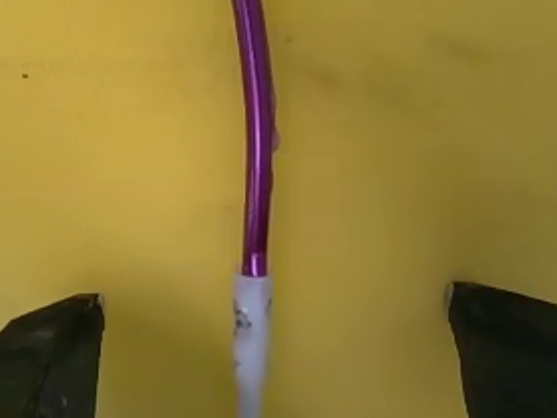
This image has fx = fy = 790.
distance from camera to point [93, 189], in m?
about 0.100 m
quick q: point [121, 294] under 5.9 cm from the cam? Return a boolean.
false
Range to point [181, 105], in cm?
about 9.7 cm
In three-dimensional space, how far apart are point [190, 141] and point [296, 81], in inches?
about 0.6 in
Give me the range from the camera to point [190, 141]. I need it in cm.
about 9.8 cm
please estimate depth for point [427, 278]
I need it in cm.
about 10.1 cm
